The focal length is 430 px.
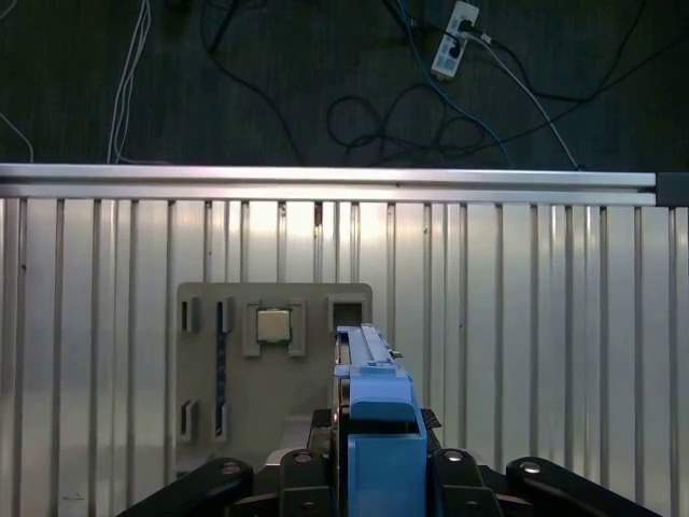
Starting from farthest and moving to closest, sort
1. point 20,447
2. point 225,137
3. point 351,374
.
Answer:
point 225,137 > point 20,447 > point 351,374

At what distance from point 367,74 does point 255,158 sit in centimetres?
43.4

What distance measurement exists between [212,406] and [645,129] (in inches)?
60.45

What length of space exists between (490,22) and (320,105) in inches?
23.68

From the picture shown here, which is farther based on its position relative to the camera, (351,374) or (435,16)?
(435,16)

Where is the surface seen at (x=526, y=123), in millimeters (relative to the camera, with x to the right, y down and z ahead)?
(578, -444, 1330)

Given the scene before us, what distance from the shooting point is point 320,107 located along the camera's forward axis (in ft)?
4.309

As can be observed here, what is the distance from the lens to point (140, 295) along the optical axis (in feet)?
1.507

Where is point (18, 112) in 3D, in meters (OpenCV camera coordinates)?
(-1.001, -0.470, 1.302)

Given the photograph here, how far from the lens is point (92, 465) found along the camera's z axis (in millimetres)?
454

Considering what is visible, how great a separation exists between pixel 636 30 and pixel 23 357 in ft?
5.858

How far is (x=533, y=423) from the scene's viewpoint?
0.467 metres

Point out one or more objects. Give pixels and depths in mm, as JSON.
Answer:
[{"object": "grey fixture plate", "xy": [206, 365], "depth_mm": 449}, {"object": "processor chip", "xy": [271, 322], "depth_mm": 441}]

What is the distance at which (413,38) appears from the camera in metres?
1.326

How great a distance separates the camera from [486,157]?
1323mm

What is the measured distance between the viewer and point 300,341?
445 millimetres

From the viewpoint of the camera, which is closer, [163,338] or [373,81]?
[163,338]

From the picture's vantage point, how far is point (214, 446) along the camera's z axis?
0.448 m
